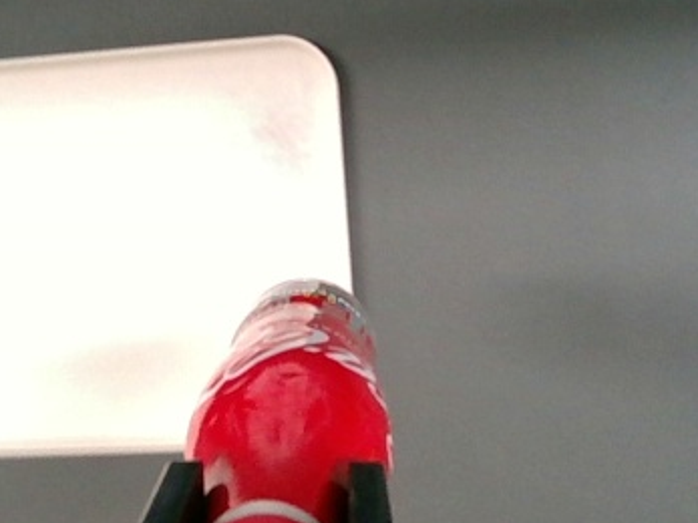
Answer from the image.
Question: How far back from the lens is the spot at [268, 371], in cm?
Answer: 18.5 cm

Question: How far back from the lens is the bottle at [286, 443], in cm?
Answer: 16.2 cm

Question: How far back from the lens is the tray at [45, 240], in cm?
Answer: 50.1 cm

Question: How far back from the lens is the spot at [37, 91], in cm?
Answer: 48.8 cm

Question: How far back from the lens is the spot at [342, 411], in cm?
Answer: 17.7 cm

